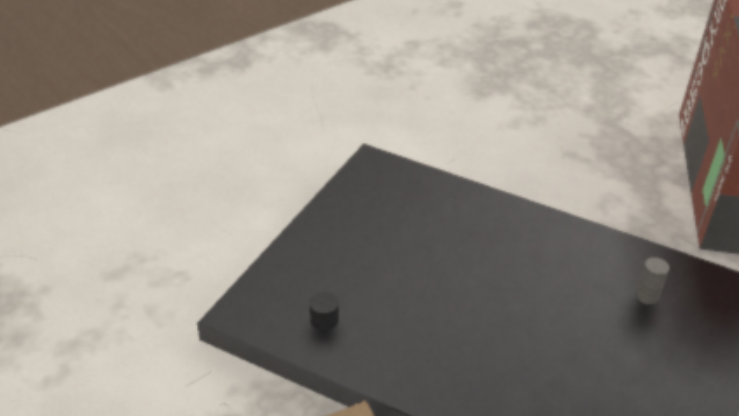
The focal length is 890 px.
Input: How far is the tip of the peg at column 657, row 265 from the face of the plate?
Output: about 15 mm
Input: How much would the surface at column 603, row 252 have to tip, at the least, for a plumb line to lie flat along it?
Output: about 90°
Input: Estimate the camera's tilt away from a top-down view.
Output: about 49°
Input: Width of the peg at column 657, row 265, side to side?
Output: about 8 mm
